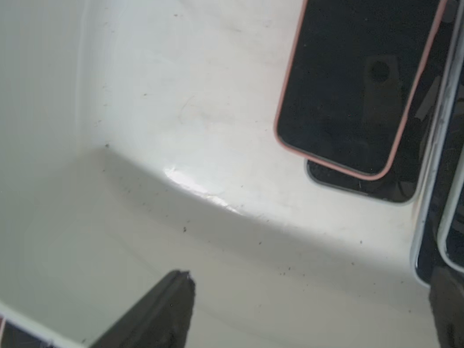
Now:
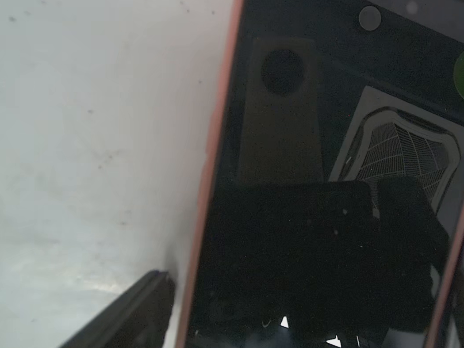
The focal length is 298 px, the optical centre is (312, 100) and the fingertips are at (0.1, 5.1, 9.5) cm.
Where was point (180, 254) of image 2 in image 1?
[290, 40]
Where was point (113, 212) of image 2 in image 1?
[263, 20]
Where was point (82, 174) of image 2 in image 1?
out of view
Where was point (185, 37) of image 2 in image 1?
out of view
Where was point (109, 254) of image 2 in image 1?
[259, 41]
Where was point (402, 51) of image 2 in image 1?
out of view
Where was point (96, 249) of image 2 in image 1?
[254, 37]
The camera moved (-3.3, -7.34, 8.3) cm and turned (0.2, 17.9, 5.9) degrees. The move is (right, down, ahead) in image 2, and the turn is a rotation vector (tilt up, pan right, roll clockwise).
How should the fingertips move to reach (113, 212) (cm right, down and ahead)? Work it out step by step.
Match in image 1: (263, 20)
Lens distortion: small, but non-square pixels can throw off triangulation
Estimated depth ≈ 9.2 cm
Right of the camera ≈ -6.1 cm
Down from the camera ≈ 3.2 cm
Offset = (right, down, depth) - fingertips = (-6.1, 3.2, 9.2) - (0.1, 5.1, 9.5) = (-6.2, -1.9, -0.3) cm
If I closed now, would that point be between the fingertips? no
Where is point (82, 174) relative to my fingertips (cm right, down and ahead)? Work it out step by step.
Match in image 1: out of view, so can't triangulate
Estimated depth ≈ 8.8 cm
Right of the camera ≈ -6.8 cm
Down from the camera ≈ 2.0 cm
Offset = (right, down, depth) - fingertips = (-6.8, 2.0, 8.8) - (0.1, 5.1, 9.5) = (-6.9, -3.1, -0.7) cm
If I closed now, would that point be between the fingertips? no
